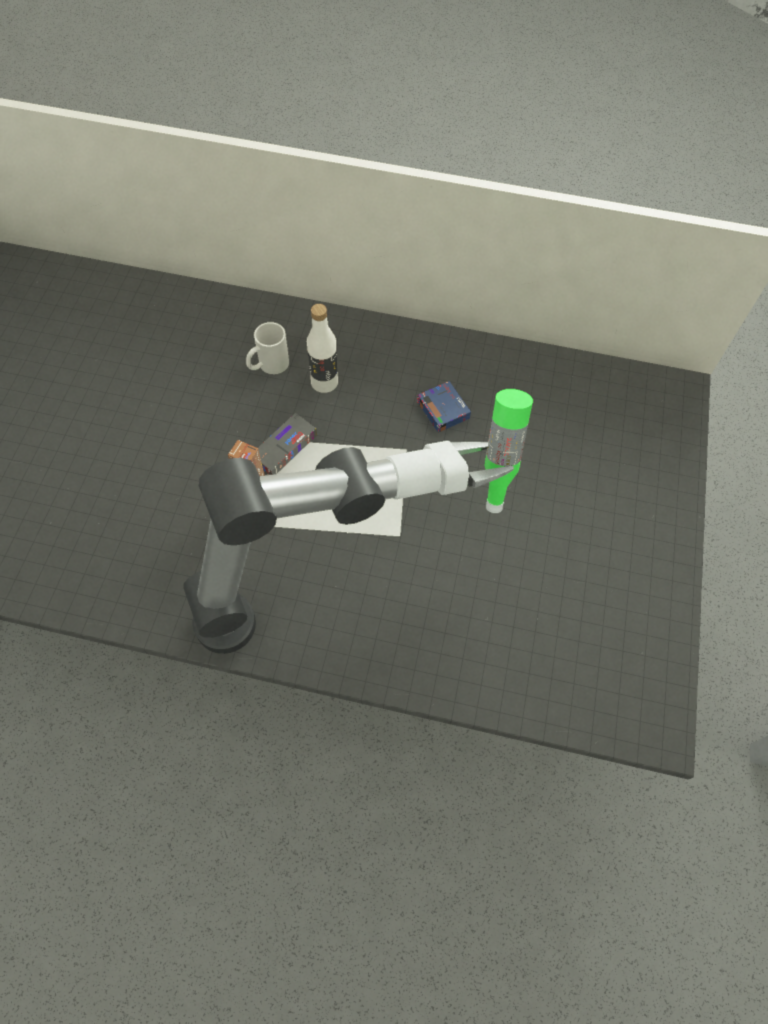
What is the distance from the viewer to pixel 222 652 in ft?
4.775

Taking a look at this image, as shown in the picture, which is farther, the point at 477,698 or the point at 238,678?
the point at 238,678

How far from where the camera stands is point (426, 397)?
1.713 m

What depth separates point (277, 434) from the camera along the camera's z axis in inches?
65.29

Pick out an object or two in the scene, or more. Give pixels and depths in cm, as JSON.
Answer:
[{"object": "bottle", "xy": [322, 352], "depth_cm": 162.6}, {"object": "mug", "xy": [270, 354], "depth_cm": 170.7}]

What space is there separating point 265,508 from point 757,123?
308.3 centimetres

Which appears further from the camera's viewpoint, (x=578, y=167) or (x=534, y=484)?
(x=578, y=167)

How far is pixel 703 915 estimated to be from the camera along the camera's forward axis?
1843 mm

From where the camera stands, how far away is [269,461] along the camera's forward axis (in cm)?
162.7

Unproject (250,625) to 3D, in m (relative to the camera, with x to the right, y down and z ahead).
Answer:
(-0.246, 0.209, 1.456)

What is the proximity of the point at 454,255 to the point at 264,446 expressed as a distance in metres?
0.574

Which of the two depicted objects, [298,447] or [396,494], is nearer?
[396,494]

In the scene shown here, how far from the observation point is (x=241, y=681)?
208.1 cm

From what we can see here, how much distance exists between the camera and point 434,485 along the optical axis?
130.2cm

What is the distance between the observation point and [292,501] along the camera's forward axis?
116.3 centimetres

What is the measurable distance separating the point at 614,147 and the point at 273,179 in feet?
6.558

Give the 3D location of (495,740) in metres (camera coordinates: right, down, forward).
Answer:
(0.285, 0.583, 2.021)

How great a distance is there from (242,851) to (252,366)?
1140 millimetres
